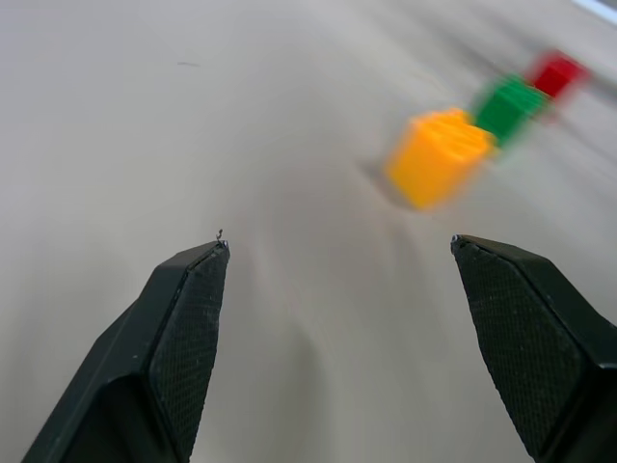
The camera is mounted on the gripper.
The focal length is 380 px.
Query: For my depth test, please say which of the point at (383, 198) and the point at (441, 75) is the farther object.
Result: the point at (441, 75)
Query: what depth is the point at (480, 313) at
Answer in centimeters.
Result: approx. 8.9 cm
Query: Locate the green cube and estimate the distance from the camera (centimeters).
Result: (508, 104), 21.9 cm
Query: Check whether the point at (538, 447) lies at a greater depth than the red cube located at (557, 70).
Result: no
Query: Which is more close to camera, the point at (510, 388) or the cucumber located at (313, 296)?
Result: can't see any cucumber
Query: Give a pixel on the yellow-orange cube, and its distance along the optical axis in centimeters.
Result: (438, 155), 17.9 cm
